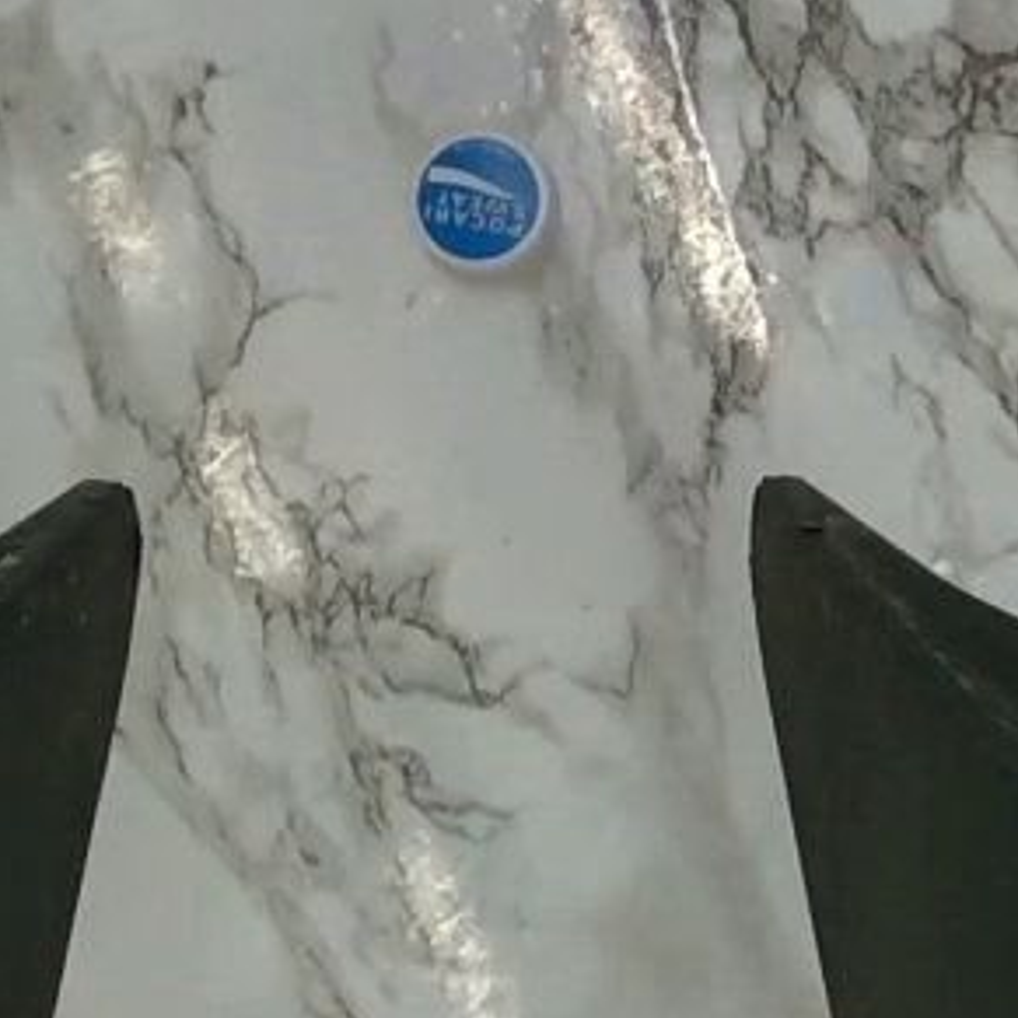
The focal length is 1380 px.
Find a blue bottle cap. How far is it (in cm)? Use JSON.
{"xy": [481, 187], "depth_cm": 27.5}
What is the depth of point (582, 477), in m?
0.285
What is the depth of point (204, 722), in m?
0.293
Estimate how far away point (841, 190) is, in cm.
28.0
